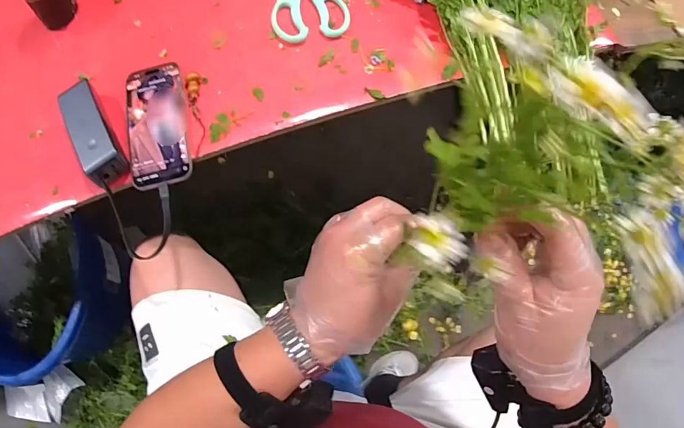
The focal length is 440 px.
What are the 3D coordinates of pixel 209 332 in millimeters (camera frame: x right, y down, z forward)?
(-183, 160, 565)

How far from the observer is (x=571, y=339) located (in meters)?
0.253

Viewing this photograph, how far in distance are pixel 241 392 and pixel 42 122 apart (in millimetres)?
440

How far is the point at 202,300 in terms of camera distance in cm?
58.1

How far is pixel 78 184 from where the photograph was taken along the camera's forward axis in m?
0.488

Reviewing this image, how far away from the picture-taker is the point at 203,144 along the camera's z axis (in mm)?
506

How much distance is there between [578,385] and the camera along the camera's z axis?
0.266 meters

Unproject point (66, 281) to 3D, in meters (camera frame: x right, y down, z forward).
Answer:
(-0.620, 0.151, 0.835)

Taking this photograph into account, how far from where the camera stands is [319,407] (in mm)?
356

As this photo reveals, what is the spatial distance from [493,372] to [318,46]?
444 mm

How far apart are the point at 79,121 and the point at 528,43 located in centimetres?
59.0

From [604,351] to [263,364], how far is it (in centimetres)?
137.2

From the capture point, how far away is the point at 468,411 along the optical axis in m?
0.577

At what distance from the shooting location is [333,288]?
0.325 metres

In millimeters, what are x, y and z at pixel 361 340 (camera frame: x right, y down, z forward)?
(13, 96, 327)

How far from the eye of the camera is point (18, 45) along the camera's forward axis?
1.682 feet

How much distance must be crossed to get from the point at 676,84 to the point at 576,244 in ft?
6.462
